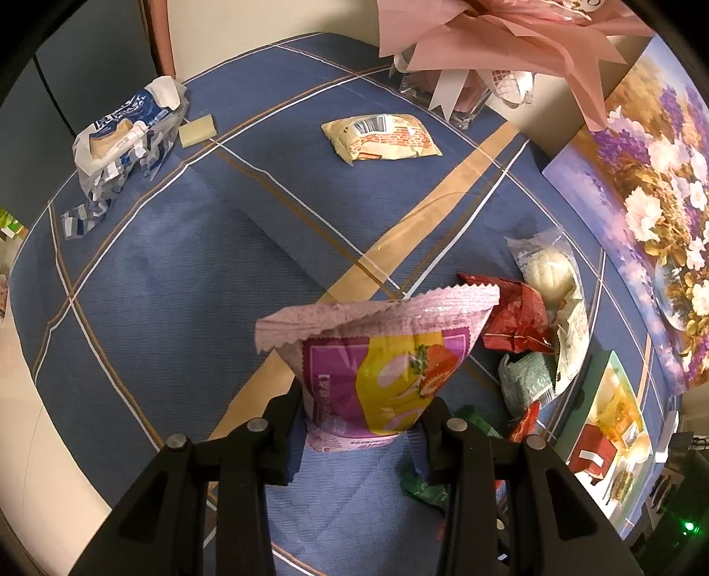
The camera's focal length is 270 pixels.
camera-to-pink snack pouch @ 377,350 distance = 6.6 cm
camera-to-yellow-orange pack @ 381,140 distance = 21.3 cm
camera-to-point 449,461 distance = 6.5 cm
